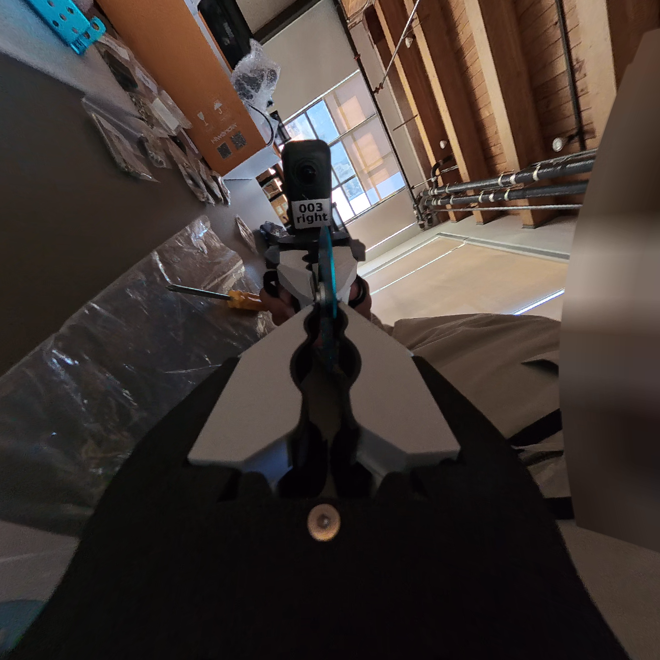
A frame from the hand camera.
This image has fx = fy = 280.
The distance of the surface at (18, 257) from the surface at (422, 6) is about 562 cm.
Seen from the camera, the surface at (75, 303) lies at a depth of 12 cm.
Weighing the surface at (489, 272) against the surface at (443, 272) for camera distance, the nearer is the surface at (489, 272).
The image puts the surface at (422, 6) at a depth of 360 cm.
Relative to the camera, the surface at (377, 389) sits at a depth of 8 cm.
